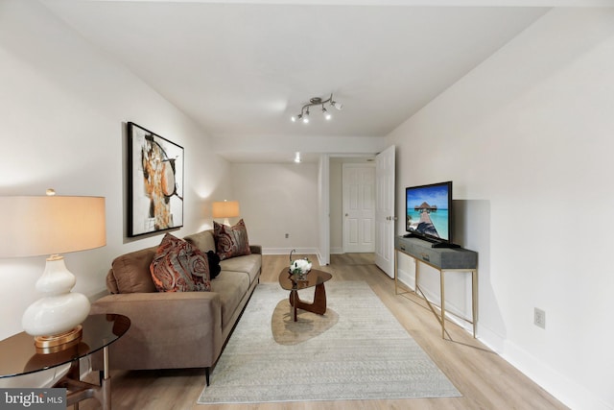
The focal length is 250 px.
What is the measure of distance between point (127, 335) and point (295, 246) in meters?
4.34

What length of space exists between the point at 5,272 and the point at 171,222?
162 centimetres

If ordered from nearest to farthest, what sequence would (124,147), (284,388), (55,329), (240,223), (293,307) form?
(55,329) < (284,388) < (124,147) < (293,307) < (240,223)

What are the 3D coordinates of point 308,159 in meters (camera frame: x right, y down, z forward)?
(0.03, -0.95, 5.30)

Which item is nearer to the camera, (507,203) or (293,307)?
(507,203)

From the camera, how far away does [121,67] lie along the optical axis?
2135mm

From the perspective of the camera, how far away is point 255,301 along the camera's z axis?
9.97 feet

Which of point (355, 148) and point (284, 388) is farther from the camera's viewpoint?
point (355, 148)

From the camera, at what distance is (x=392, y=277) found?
388 cm

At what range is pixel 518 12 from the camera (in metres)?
1.59

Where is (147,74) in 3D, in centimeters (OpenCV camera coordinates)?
(-148, -121, 233)

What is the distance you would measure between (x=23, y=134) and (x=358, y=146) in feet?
13.5

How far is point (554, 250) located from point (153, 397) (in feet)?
8.88

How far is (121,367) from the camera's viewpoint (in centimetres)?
161

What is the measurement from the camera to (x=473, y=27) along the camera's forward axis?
5.62ft

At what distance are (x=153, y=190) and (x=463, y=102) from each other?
10.5 feet

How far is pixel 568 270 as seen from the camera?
1.52m

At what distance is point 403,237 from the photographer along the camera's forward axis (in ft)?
9.96

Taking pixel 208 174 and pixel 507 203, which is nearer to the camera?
pixel 507 203

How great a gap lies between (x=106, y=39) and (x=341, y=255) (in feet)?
16.4

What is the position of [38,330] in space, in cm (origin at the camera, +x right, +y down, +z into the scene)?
(-119, 56, 111)

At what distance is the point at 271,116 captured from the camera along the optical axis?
346 centimetres

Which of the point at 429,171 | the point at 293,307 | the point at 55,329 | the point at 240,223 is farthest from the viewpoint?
the point at 240,223
